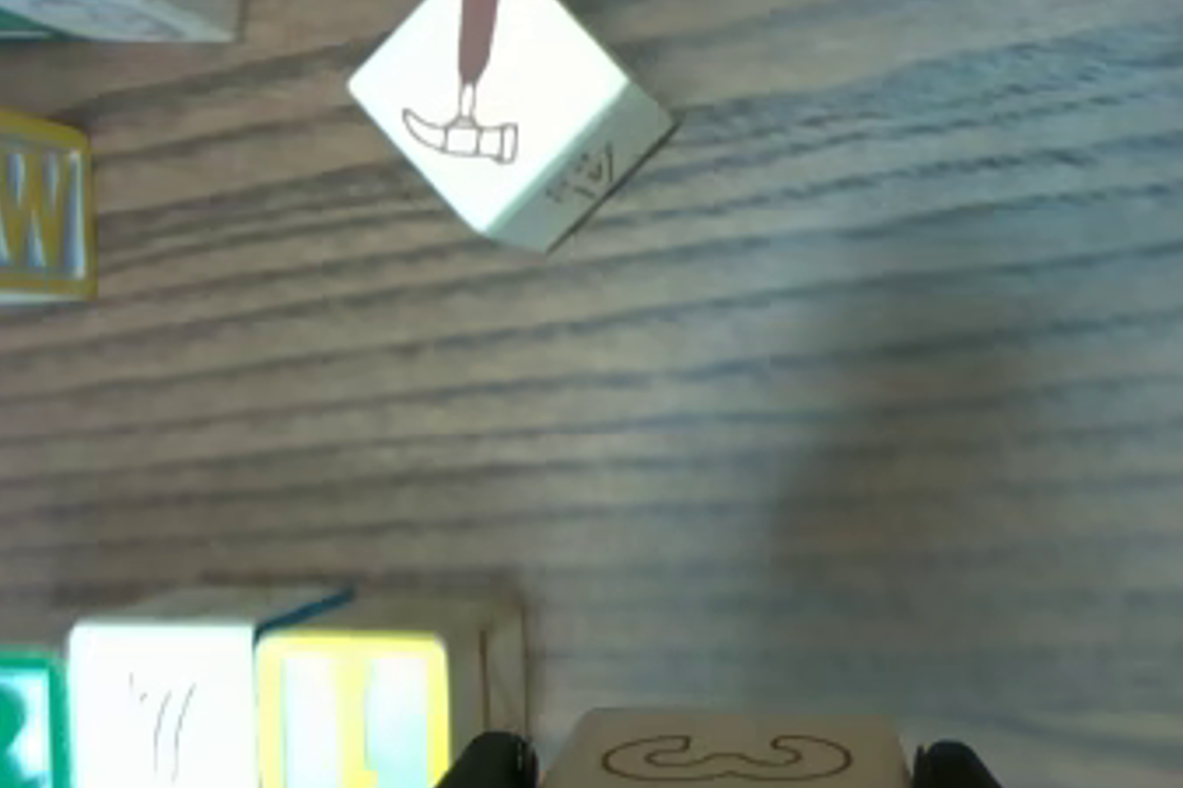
**Question:** After spinning the image half a turn, is the white cube @ column 159, row 653 on the left-hand side?
**Answer:** No.

**Question:** To decrease the gap between the white cube @ column 159, row 653 and the hammer cube @ column 495, row 92 by moving only the white cube @ column 159, row 653, do I sweep it left or right in the image?
**Answer:** Right.

**Question:** If y grows downward from the top of the photo, does the white cube @ column 159, row 653 have a smaller y than the hammer cube @ column 495, row 92?
**Answer:** No.

